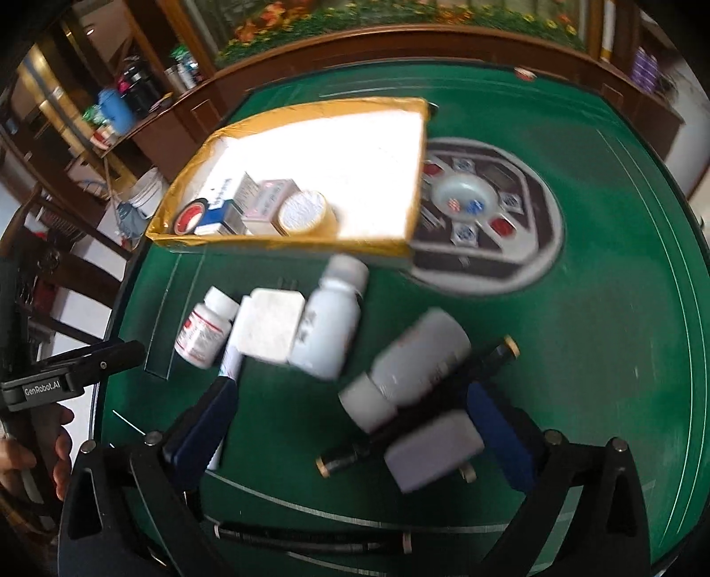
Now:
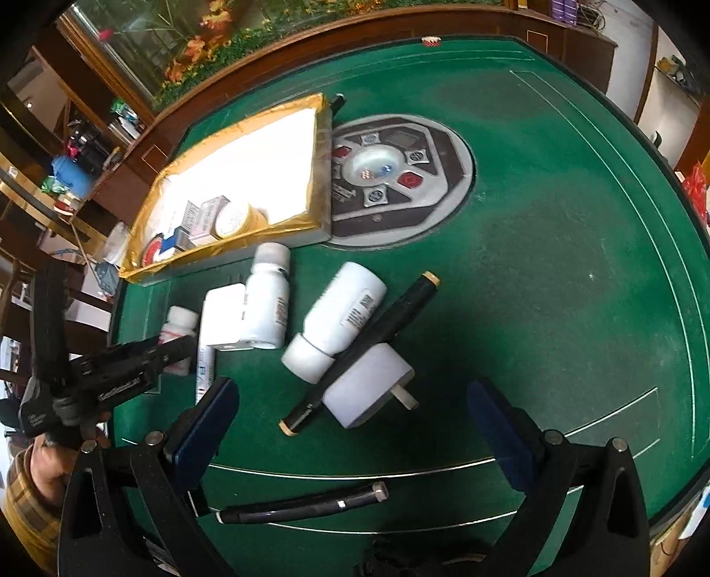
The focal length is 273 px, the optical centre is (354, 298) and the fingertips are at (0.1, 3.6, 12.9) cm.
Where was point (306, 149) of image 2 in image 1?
[407, 159]
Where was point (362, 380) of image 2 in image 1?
[429, 444]
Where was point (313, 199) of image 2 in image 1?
[412, 224]
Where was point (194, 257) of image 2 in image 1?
[245, 243]
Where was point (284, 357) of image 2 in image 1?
[342, 395]
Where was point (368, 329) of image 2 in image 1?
[441, 387]
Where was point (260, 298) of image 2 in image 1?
[328, 321]
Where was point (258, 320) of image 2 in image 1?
[321, 348]
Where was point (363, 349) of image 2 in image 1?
[436, 410]
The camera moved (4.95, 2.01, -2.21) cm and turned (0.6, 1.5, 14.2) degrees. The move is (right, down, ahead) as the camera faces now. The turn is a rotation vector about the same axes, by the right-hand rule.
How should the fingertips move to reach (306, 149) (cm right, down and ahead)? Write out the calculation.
Same point in image 1: (407, 159)
Lens distortion: too large to triangulate
Depth ≈ 25.9 cm
Right of the camera ≈ -5.1 cm
Down from the camera ≈ -15.9 cm
From the fingertips = (right, down, depth) - fingertips = (-5.1, -15.9, 25.9) - (0.1, 3.6, 12.9) = (-5.2, -19.5, 13.0) cm
If I closed now, would that point be between the fingertips? no
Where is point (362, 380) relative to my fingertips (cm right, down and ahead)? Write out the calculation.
Same point in image 1: (429, 444)
Lens distortion: too large to triangulate
Depth ≈ 13.9 cm
Right of the camera = (x - centre x) · depth / focal length = (362 - 354) · 13.9 / 273 = 0.4 cm
Down from the camera = (y - centre y) · depth / focal length = (380 - 298) · 13.9 / 273 = 4.2 cm
From the fingertips = (right, down, depth) - fingertips = (0.4, 4.2, 13.9) - (0.1, 3.6, 12.9) = (0.3, 0.6, 1.0) cm
If I closed now, would that point be between the fingertips? maybe
